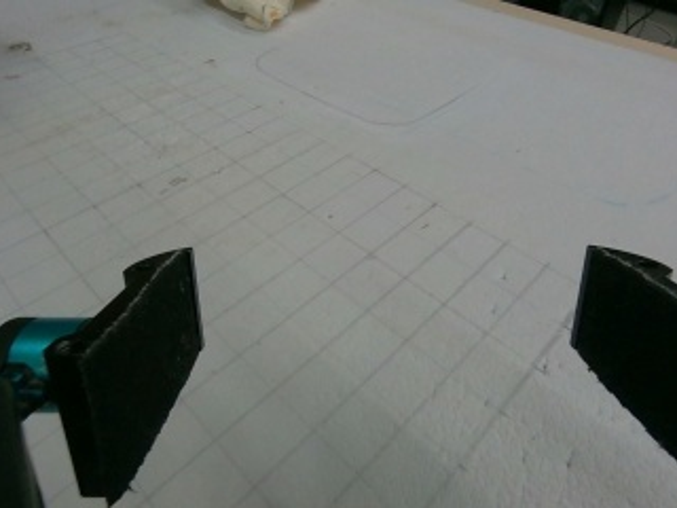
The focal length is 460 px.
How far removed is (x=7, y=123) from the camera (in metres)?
0.28

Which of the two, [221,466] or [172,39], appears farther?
[172,39]

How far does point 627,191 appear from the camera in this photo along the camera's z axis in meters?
0.23

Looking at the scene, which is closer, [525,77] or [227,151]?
[227,151]

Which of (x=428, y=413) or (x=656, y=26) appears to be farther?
(x=656, y=26)

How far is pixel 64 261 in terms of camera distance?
0.20 meters

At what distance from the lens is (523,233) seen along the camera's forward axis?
21.0 cm

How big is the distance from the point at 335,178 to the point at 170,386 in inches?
6.64

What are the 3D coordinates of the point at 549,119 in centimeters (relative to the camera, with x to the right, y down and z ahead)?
(12.9, -8.2, 28.1)

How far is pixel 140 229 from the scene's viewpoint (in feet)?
0.69

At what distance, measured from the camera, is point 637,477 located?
0.444 feet

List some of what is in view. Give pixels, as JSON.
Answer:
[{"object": "cloth", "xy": [254, 9]}]

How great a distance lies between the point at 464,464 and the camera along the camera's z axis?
13.8cm

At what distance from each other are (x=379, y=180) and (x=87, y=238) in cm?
14.1

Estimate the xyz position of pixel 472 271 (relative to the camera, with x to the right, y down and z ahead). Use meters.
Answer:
(0.056, 0.008, 0.193)

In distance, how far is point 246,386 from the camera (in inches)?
6.13

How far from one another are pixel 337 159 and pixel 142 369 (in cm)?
19.1

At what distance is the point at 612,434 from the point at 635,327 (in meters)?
0.08
